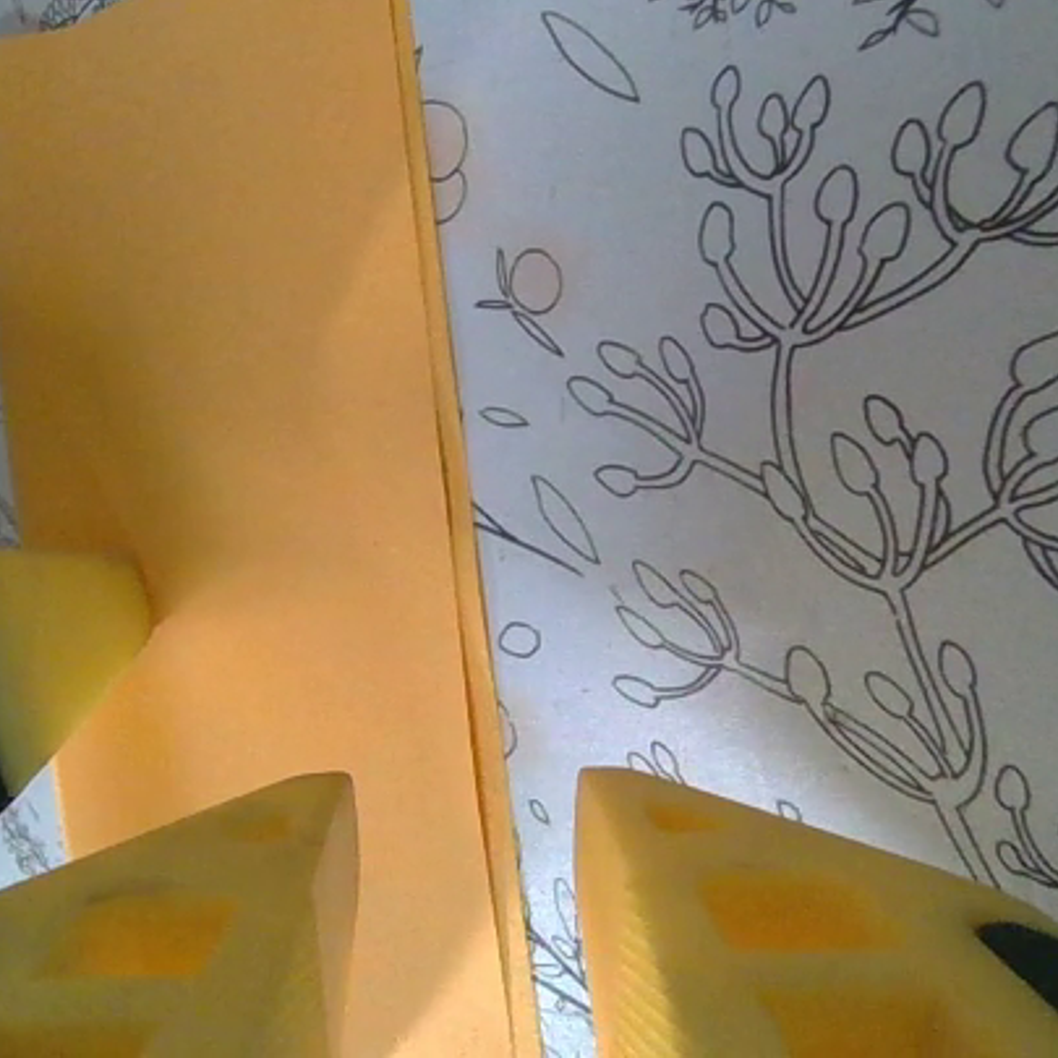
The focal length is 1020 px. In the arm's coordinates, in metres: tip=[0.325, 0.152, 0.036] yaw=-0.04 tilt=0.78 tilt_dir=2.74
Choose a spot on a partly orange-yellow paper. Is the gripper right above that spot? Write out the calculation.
Partly orange-yellow paper: pixel (212, 254)
Going straight down, the gripper lands at: (620, 721)
Gap right in the image: about -0.066 m
Gap up in the image: about 0.050 m
Image right, in the arm's axes = (cos(yaw), sin(yaw)) = (cos(-0.04), sin(-0.04)) = (0.999, -0.040)
Image up, in the arm's axes = (-sin(yaw), cos(yaw)) = (0.040, 0.999)
Move = gap right * image right + gap up * image up = -0.066 * (0.999, -0.040) + 0.050 * (0.040, 0.999) = (-0.064, 0.053) m
Goal = tip + move = (0.325, 0.152) + (-0.064, 0.053) = (0.261, 0.205) m
Distance to move = sqrt((-0.064)^2 + 0.053^2) = 0.083 m
Lined up (within 0.02 m)? 0.083 >= 0.02, so no
